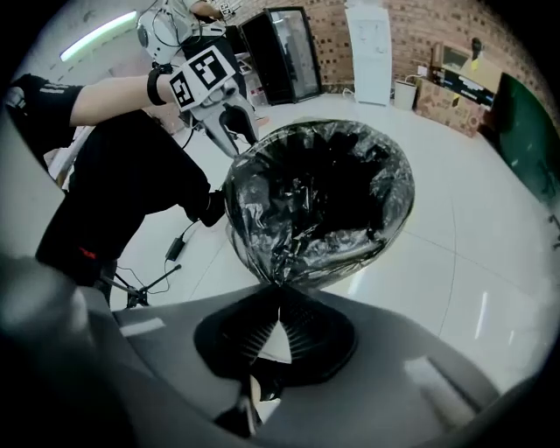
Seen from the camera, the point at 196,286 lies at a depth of 17.8in.
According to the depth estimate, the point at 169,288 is 19.0in from the camera.
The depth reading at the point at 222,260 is 18.9in.
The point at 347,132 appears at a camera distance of 7.2in.
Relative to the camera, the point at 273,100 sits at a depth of 49.4in.
